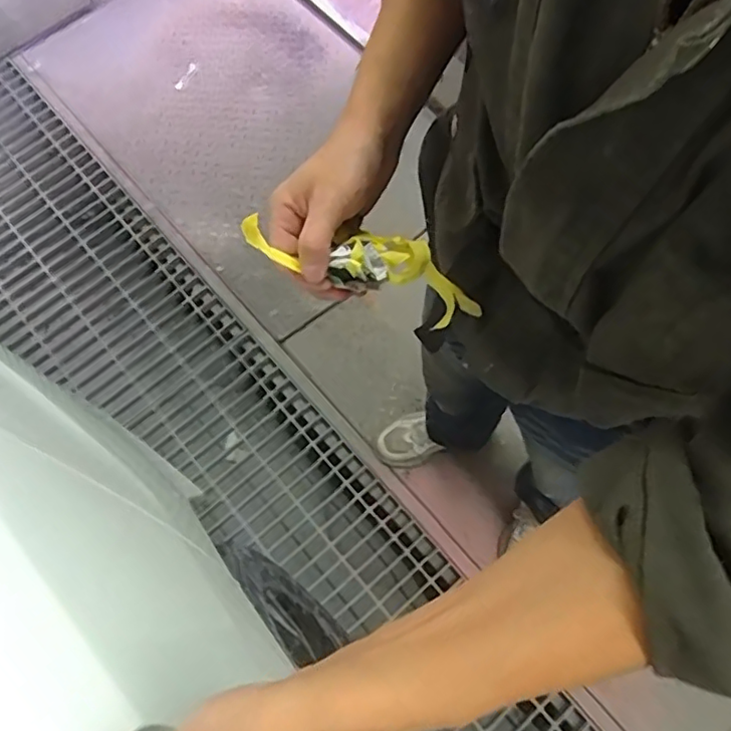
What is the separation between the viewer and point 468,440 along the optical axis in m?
1.24

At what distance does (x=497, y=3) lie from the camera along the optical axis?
0.30 meters

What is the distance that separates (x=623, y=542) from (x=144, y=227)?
1473 mm

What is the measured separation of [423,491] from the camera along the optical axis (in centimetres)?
134.7

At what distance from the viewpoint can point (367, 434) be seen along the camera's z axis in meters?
1.37

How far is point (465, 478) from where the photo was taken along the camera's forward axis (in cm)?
136.6

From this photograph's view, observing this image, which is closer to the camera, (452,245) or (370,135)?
(370,135)

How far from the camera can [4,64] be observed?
1.60 metres

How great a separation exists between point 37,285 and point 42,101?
52.5 centimetres

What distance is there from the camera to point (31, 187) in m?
1.55

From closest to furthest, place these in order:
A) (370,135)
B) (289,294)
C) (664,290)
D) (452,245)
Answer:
(664,290) → (370,135) → (452,245) → (289,294)

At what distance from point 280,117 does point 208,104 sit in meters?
0.20

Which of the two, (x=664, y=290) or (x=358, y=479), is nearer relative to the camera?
(x=664, y=290)

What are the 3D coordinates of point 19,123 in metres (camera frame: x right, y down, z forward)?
(-0.899, -0.630, 1.594)

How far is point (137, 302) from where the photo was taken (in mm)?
1471

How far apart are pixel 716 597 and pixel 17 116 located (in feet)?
6.13

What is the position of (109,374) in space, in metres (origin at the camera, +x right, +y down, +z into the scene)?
(-0.593, 0.020, 1.424)

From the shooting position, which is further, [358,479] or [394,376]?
[394,376]

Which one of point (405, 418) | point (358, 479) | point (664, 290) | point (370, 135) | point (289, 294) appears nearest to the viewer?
point (664, 290)

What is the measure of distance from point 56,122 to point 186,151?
349mm

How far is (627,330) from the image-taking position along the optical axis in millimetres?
307

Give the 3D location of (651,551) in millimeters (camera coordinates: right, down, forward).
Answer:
(116, 76, 249)

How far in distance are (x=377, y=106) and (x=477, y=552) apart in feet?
3.56
